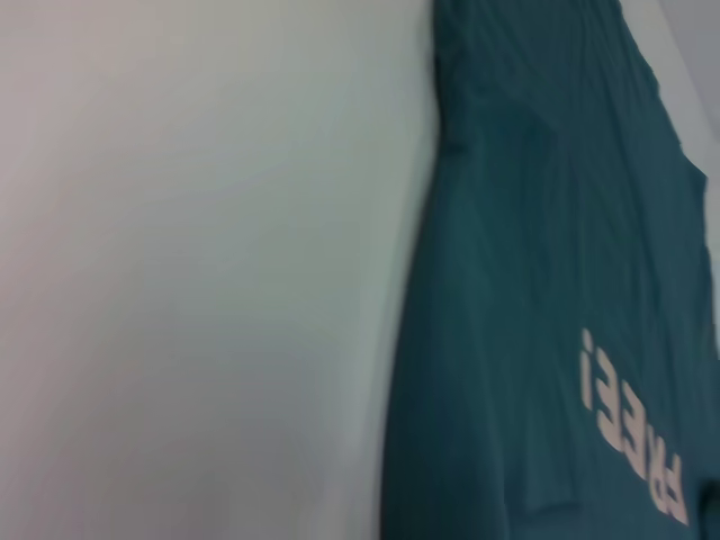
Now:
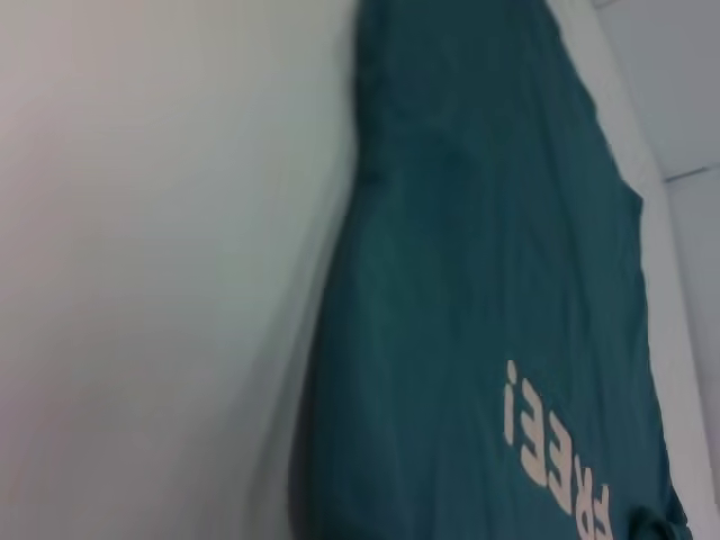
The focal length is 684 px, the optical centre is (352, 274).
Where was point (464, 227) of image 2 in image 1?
[538, 199]
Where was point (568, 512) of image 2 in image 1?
[642, 477]
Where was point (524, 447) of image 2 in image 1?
[601, 412]
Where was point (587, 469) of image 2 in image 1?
[659, 439]
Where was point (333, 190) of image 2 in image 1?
[421, 160]
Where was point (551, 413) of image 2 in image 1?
[625, 382]
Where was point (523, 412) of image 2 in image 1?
[599, 379]
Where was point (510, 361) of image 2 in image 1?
[585, 329]
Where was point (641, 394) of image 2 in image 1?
[709, 371]
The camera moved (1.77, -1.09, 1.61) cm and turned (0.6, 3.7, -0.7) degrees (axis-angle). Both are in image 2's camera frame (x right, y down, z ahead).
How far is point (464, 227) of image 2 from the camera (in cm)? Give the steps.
Same point in image 1: (538, 199)
Lens distortion: small
With the camera's turn undone = (538, 199) rotated by (-0.6, -3.7, 0.7) degrees = (492, 209)
Disparity in x = 492 − 464 = 28 px
Pixels from centre = 492 − 352 = 140 px
Depth = (focal length × move right − pixels from centre × move ahead) ÷ disparity = (684 × 1.77 − 140 × 1.61) ÷ 28 = (1210.68 − 225.4) ÷ 28 = 985.28 ÷ 28 = 35.2 cm
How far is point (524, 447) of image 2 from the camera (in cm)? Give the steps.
Same point in image 1: (601, 412)
Lens distortion: small
With the camera's turn undone = (601, 412) rotated by (-0.6, -3.7, 0.7) degrees = (551, 419)
Disparity in y = 419 − 447 = -28 px
Pixels from centre = 419 − 274 = 145 px
Depth = (focal length × move down − pixels from centre × move ahead) ÷ disparity = (684 × (-1.09) − 145 × 1.61) ÷ (-28) = (-745.56 − 233.45) ÷ (-28) = -979.01 ÷ (-28) = 35.0 cm
